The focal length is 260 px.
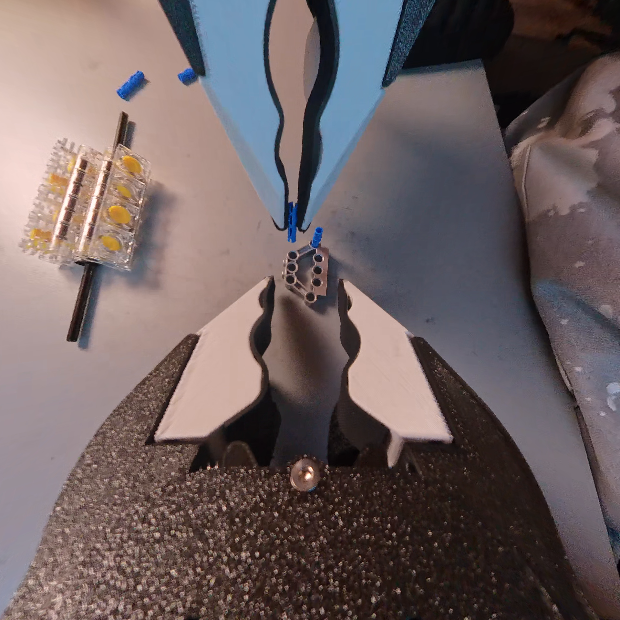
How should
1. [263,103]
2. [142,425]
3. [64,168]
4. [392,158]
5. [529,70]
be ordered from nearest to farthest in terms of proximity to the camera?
[142,425]
[263,103]
[64,168]
[392,158]
[529,70]

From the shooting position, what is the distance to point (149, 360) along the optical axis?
144 millimetres

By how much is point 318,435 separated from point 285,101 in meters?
0.237

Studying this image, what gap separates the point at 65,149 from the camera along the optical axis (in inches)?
5.69

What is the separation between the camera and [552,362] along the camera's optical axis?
17.5 cm

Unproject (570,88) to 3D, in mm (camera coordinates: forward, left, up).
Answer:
(246, -246, 209)

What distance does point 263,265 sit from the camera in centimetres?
16.6

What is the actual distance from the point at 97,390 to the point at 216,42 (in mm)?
159

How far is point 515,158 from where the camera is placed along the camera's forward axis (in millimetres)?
218

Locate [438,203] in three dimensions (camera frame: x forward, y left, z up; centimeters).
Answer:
(19.5, -9.7, 8.0)

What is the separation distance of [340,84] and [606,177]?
0.172 m

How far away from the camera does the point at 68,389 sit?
13.5 centimetres

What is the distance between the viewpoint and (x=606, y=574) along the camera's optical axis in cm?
14.6

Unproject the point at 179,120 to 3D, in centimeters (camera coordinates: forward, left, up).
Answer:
(18.3, 9.2, 13.3)

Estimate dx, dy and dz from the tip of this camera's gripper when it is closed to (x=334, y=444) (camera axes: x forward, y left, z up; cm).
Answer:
(-0.7, -1.3, -9.0)

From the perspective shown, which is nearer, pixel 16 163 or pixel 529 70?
pixel 16 163

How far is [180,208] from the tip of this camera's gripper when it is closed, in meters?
0.099

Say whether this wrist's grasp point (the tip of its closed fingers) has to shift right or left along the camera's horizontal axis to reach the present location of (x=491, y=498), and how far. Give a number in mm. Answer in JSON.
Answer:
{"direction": "right", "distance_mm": 36}

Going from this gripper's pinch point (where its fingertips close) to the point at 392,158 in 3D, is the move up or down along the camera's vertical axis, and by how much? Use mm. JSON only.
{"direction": "up", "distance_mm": 102}

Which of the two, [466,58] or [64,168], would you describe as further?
[466,58]

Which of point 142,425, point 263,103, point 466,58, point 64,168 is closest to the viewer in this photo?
point 142,425

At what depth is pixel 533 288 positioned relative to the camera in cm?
17.3

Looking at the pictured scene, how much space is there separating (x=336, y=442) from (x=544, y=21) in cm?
239.2

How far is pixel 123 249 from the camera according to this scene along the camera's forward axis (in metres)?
0.142

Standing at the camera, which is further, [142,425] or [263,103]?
[263,103]

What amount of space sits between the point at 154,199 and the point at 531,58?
0.447 m

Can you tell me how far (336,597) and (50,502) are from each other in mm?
160
